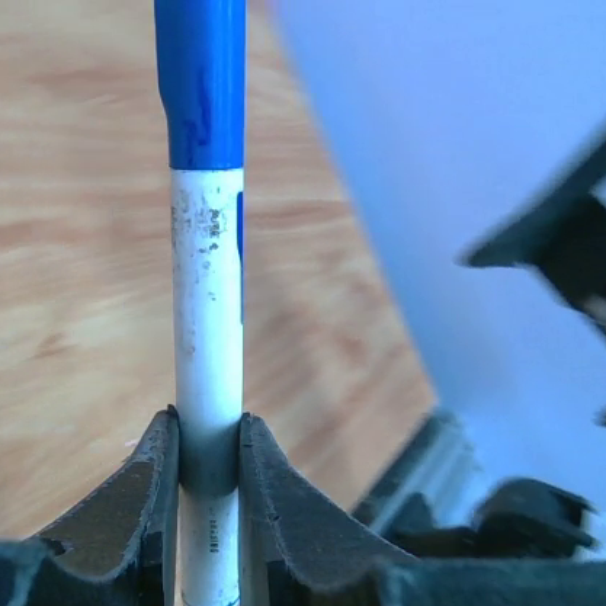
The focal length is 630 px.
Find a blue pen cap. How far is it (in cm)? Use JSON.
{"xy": [208, 98], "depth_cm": 11.3}
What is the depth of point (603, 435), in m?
0.706
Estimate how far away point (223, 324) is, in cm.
13.1
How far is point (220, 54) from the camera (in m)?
0.110
